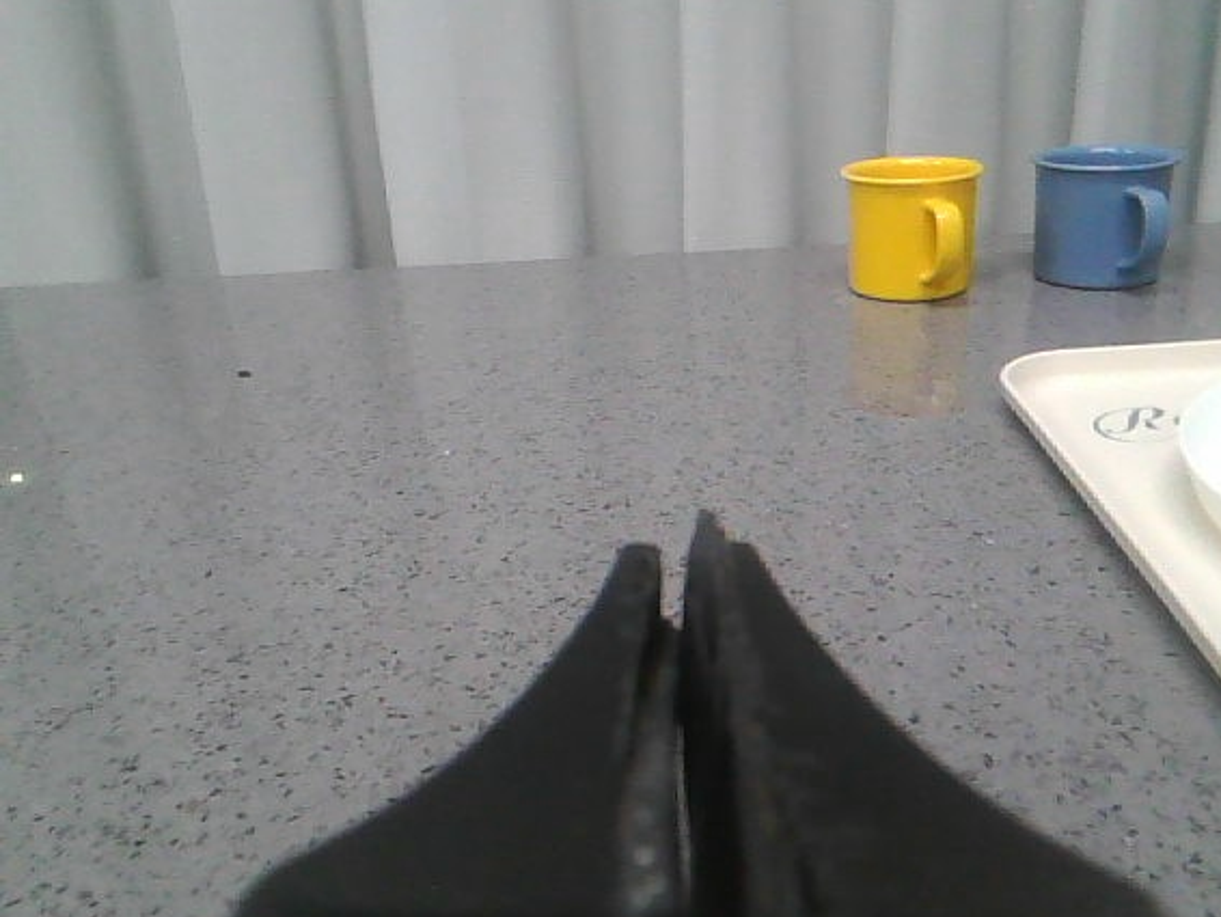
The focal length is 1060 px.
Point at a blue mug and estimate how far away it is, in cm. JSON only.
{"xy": [1101, 193], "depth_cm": 55.8}
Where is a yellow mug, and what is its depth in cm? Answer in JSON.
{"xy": [913, 203], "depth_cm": 55.9}
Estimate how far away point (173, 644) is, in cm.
30.3
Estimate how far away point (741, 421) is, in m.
0.431
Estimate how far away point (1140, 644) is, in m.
0.273
